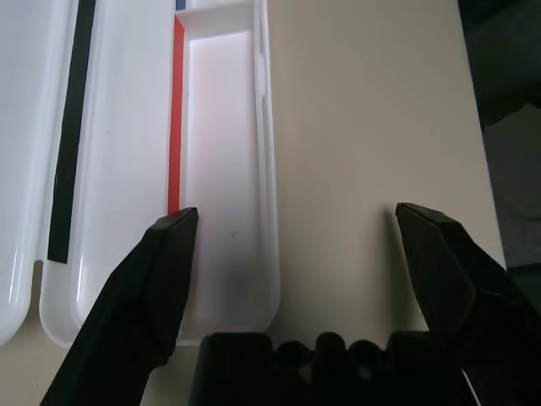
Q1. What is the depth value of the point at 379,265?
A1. The distance between the lens and the point at 379,265 is 12.7 centimetres.

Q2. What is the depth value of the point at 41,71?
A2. The distance between the lens and the point at 41,71 is 13.8 centimetres.

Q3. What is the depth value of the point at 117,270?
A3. The distance between the lens and the point at 117,270 is 8.3 centimetres.

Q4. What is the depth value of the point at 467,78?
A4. The distance between the lens and the point at 467,78 is 14.6 centimetres.

